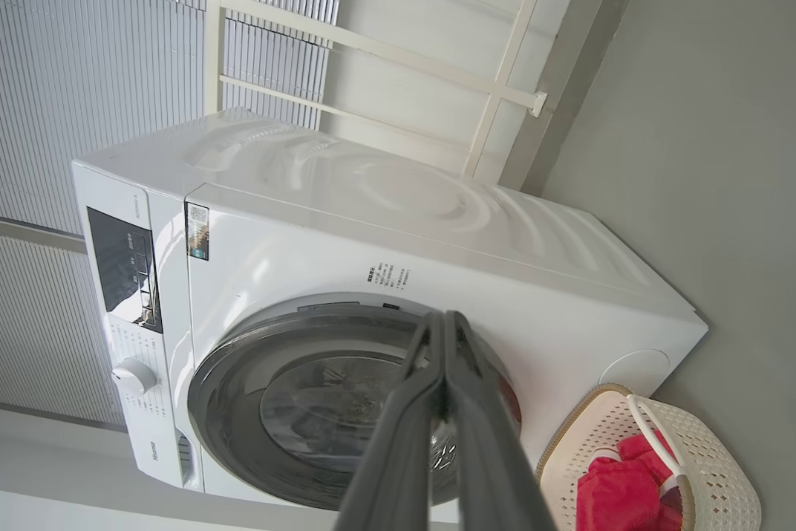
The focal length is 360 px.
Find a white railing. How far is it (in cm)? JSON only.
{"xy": [496, 90], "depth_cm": 119.6}
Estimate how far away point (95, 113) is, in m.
1.296
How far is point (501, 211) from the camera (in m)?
0.676
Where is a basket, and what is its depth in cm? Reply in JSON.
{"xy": [608, 418], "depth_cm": 57.2}
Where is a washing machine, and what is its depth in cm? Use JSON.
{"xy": [281, 242], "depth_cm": 42.0}
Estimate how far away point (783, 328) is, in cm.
44.1
